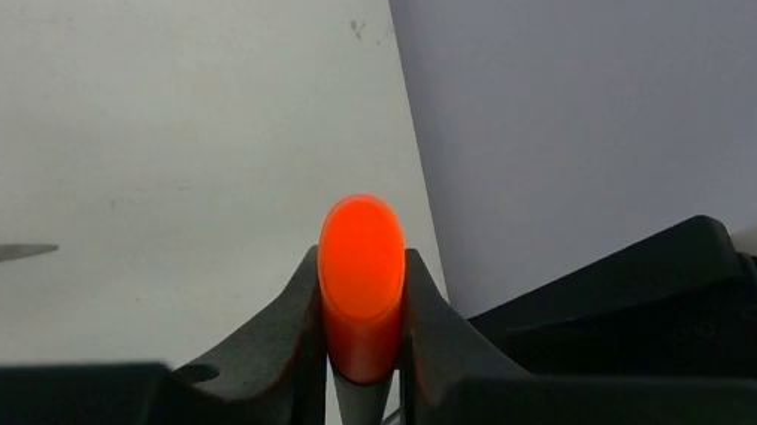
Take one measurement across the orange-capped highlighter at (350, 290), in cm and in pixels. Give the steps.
Actual span ≈ 1.4 cm
Opposite edges: (321, 290), (402, 290)
Span in the image = 402 - 321 = 81 px
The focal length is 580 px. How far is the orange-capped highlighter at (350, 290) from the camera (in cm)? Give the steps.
Depth = focal length · actual span / span in the image = 580 · 1.4 / 81 = 10.0 cm
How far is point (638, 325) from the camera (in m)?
0.184
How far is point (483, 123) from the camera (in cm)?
79.4
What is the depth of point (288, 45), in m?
0.595
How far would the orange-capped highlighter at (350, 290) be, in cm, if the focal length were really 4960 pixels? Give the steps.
Depth = focal length · actual span / span in the image = 4960 · 1.4 / 81 = 85.7 cm
